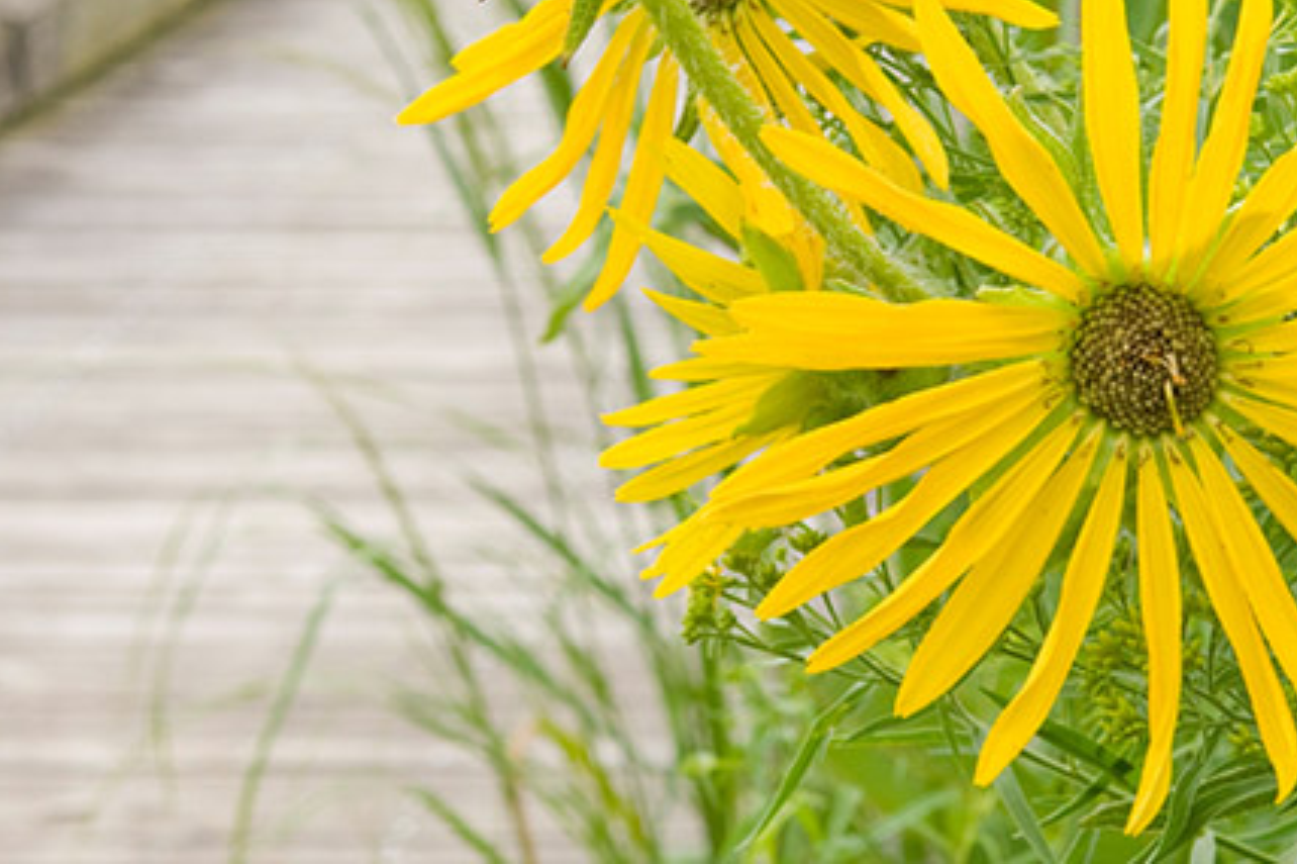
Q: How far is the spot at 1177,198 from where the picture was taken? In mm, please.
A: 341mm from the camera.
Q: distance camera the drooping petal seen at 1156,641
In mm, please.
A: Approximately 338mm.
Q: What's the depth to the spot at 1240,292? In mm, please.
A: About 341mm from the camera.
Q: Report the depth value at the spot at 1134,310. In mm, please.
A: 344mm from the camera.
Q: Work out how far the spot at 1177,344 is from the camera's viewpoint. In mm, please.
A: Roughly 342mm from the viewpoint.
